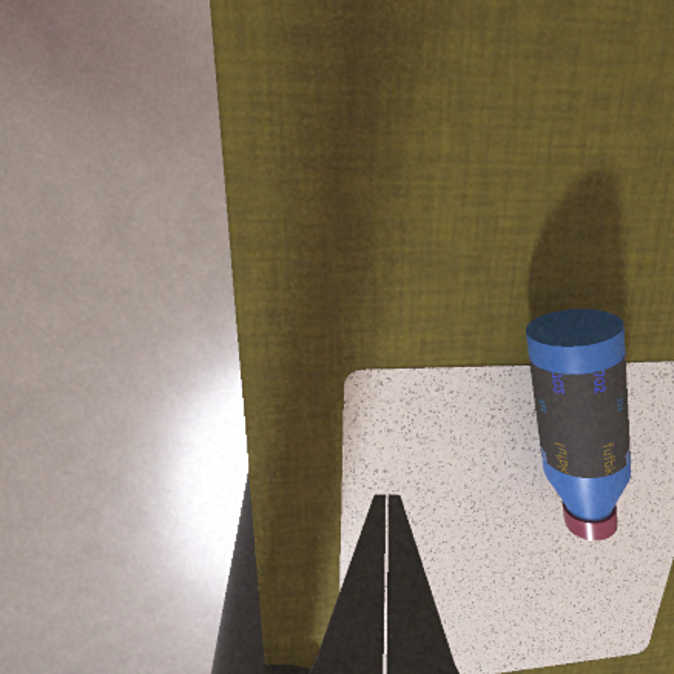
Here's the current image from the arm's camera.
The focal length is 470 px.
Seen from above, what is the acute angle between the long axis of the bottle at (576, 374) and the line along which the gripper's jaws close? 77 degrees
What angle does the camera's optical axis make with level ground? 69 degrees
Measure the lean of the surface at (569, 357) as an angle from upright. 55 degrees
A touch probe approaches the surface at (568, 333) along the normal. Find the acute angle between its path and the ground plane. 0 degrees
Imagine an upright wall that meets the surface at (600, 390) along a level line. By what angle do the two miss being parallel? 87 degrees
